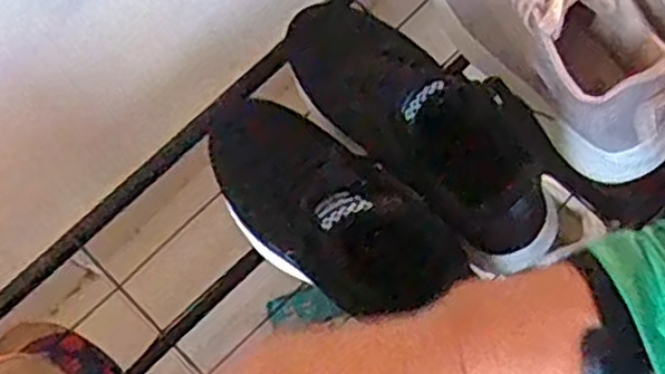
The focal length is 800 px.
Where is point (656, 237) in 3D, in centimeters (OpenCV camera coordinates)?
(13.7, 2.1, 32.0)

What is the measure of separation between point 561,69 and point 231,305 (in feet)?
1.55

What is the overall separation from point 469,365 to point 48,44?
52.5 cm

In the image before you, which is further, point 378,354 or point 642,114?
point 642,114

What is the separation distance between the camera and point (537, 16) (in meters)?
0.53

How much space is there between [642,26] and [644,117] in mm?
65

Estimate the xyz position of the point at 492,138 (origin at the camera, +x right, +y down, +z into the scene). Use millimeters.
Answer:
(103, -30, 504)

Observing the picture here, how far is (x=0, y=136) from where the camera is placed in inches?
30.06

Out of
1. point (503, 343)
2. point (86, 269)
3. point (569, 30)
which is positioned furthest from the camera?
point (86, 269)

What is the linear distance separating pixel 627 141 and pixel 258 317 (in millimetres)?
466

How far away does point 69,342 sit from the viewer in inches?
22.48

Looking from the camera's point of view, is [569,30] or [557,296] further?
[569,30]

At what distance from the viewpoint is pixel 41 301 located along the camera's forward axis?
0.91 metres

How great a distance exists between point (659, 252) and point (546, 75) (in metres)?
0.25

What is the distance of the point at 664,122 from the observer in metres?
0.54

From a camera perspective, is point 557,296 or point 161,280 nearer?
point 557,296

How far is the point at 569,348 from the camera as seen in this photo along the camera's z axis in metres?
0.30

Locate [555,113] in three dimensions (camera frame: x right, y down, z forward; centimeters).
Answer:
(16.1, -5.3, 56.1)

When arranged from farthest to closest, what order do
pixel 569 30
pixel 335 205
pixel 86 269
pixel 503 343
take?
pixel 86 269
pixel 569 30
pixel 335 205
pixel 503 343

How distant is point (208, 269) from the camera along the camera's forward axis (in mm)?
951

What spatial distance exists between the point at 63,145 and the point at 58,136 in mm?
11

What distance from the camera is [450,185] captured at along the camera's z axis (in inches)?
20.25

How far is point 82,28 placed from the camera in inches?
27.56
